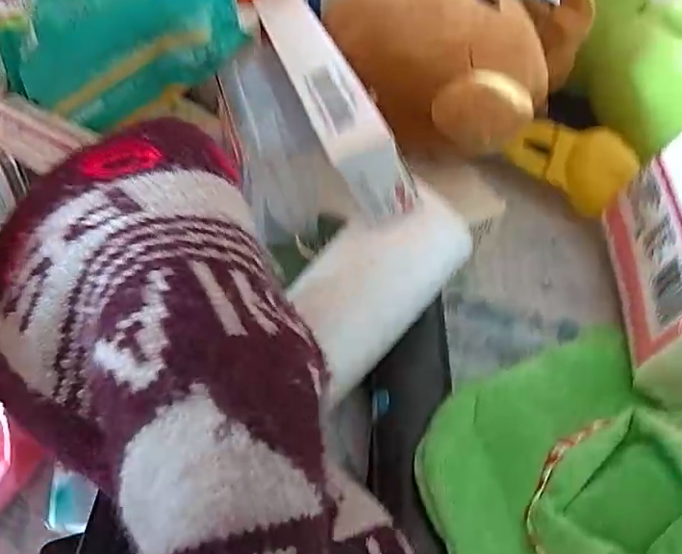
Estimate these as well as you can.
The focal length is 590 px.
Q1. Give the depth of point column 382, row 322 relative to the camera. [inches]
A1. That's 8.8in.

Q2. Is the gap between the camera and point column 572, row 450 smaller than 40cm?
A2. Yep.

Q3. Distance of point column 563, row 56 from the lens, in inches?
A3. It's about 12.0in away.

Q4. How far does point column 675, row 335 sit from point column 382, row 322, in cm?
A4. Close to 14.3cm.

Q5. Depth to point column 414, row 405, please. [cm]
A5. Estimated at 23.4cm.

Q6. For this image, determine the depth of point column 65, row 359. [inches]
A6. It's roughly 3.5in from the lens.

